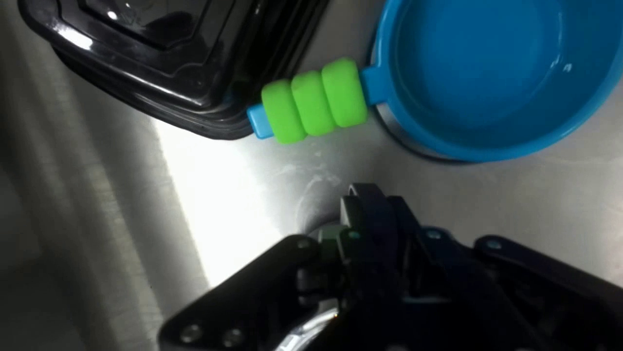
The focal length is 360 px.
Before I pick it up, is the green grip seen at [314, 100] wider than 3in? no
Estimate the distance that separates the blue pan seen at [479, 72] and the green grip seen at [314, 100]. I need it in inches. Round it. 4
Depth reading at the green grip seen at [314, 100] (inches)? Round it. 7
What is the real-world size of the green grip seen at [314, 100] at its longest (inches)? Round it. 2
